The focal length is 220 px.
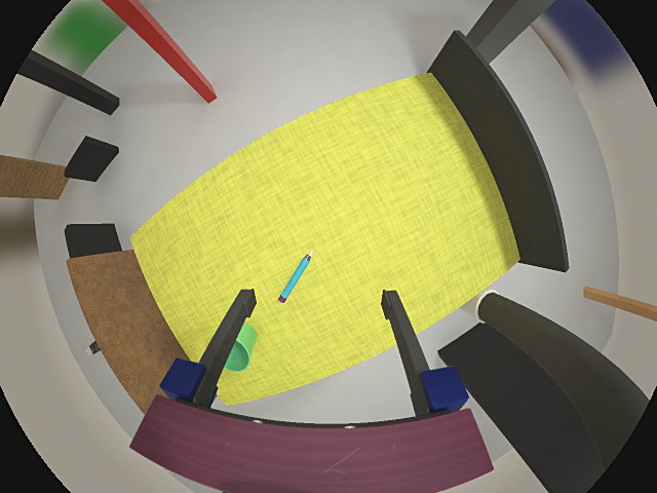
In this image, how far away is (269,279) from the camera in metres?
0.457

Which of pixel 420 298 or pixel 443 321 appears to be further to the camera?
pixel 443 321

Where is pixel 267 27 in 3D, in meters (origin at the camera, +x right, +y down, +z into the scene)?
(-0.536, -1.924, 1.212)

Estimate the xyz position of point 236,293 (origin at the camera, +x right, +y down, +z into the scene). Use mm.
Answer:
(-205, 104, 460)

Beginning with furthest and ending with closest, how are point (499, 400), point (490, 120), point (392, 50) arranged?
1. point (392, 50)
2. point (499, 400)
3. point (490, 120)

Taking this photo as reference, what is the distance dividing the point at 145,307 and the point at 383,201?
29.28 inches

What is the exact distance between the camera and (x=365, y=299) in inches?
18.11

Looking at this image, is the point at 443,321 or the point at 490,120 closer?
the point at 490,120

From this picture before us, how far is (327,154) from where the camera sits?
0.436 meters

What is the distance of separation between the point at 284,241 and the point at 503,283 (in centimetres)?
179.8

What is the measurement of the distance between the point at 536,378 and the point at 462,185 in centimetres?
118.4

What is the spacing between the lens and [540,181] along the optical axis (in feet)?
0.962

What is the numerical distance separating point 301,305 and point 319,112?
42.5cm

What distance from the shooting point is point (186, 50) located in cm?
121.7

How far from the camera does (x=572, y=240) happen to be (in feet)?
4.444

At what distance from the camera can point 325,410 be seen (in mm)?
1470

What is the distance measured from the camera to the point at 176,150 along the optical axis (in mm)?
1308
